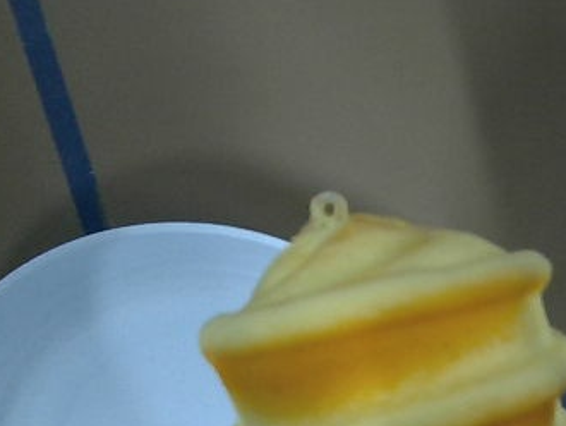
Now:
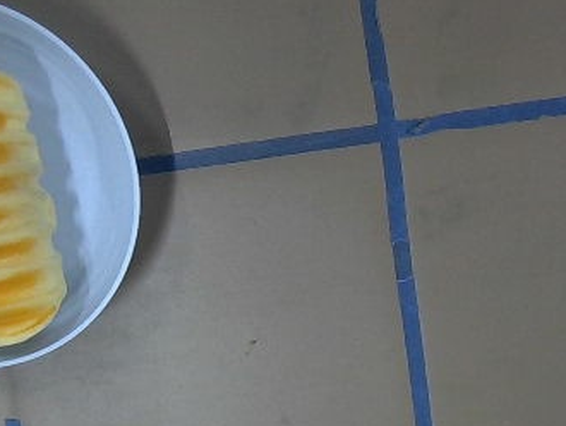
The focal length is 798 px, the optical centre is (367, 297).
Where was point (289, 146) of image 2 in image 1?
out of view
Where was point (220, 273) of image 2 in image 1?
out of view
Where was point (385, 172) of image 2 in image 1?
out of view
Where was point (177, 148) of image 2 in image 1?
hidden
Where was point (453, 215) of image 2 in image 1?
out of view
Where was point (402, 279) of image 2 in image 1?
out of view
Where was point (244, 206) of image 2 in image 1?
out of view
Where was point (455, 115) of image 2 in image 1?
out of view
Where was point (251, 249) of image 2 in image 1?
out of view
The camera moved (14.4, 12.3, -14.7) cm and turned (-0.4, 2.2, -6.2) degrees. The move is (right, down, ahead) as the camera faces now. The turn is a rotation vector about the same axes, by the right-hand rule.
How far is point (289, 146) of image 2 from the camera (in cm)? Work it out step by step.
Match in image 1: out of view, so can't triangulate
Depth by eye ≈ 44.4 cm
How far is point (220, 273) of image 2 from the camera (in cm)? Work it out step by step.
Match in image 1: out of view, so can't triangulate
Depth by eye ≈ 46.1 cm
